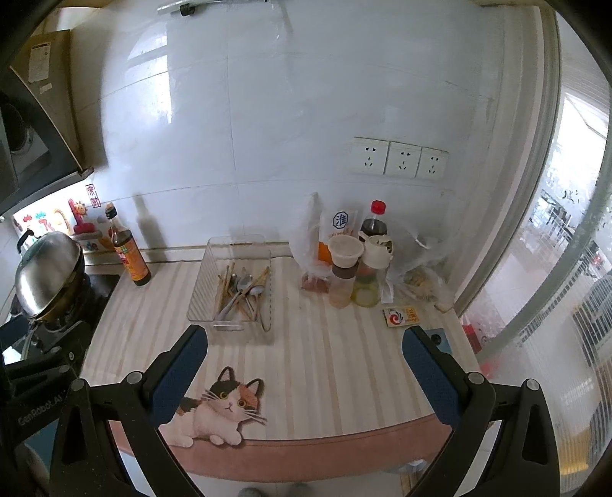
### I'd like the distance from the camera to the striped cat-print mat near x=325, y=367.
The striped cat-print mat near x=325, y=367 sits about 44.5 centimetres away.

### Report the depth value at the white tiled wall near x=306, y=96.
I'd estimate 40.0 centimetres.

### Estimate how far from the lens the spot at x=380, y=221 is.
Depth: 51.0 centimetres.

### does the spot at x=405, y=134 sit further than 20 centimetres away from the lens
Yep.

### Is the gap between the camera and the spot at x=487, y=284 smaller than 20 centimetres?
Nope.

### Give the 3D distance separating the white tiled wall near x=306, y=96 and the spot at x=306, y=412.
Roughly 61.9 centimetres.

